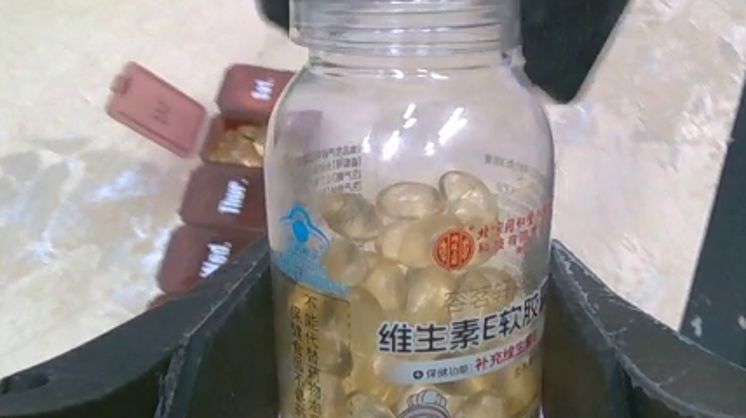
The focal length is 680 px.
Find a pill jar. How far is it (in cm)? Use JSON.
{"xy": [408, 164], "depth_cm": 9.8}
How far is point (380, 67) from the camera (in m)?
0.098
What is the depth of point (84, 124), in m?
0.303
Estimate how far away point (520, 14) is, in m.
0.097
